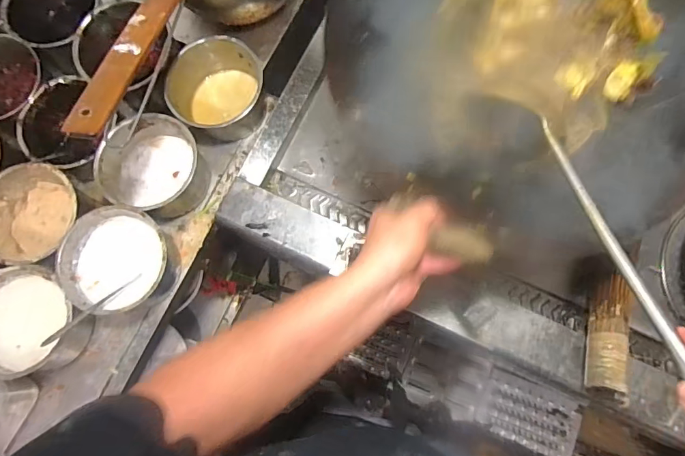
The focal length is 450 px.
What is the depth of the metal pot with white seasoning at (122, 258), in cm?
68.9
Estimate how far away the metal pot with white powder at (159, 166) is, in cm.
71.6
